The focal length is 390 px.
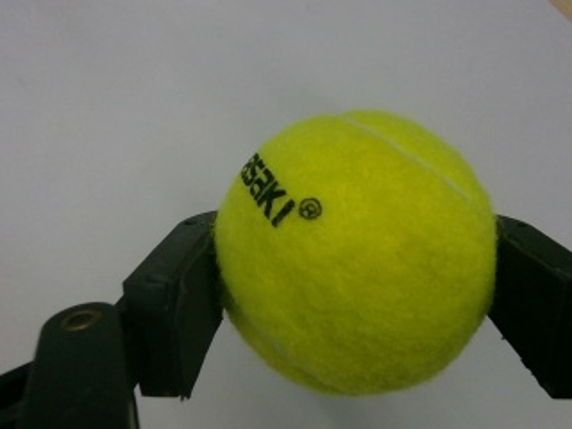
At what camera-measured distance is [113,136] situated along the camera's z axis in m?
0.200

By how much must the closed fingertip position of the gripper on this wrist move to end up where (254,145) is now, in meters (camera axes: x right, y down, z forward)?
(-0.034, -0.042, 0.093)

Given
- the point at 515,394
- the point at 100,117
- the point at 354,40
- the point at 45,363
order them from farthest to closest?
the point at 354,40 > the point at 100,117 > the point at 515,394 > the point at 45,363

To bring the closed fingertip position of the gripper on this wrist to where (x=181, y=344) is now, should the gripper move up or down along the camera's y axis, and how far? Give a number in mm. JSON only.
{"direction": "down", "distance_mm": 17}

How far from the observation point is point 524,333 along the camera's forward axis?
0.249 feet

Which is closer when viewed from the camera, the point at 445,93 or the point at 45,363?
the point at 45,363

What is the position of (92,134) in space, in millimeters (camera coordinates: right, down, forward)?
(-95, -39, 200)

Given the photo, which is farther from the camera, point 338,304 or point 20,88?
point 20,88

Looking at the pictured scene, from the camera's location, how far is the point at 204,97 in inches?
8.27

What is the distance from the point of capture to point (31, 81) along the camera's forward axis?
0.677ft

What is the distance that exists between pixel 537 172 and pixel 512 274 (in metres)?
0.166

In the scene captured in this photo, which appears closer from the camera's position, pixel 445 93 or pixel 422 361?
pixel 422 361

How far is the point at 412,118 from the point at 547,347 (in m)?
0.167

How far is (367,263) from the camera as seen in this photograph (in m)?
0.067

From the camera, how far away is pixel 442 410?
17.2 cm

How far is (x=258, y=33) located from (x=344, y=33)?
0.166 feet

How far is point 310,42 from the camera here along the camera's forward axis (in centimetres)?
22.5

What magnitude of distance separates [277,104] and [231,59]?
3.7 cm

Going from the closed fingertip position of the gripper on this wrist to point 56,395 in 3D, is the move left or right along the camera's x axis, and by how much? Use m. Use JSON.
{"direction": "left", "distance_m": 0.047}

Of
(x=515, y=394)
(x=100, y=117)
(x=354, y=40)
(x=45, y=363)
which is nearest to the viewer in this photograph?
(x=45, y=363)

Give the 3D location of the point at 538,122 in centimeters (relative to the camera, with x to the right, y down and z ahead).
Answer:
(15.2, -5.5, 22.0)

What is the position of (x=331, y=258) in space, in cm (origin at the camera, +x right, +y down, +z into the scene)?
(0.8, 0.8, 6.8)

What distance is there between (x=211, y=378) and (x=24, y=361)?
0.077m

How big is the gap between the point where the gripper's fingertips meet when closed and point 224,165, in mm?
105

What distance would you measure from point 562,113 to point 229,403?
0.246 m

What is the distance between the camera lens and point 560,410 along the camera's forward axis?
17.5 centimetres

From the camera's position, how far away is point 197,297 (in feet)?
0.257
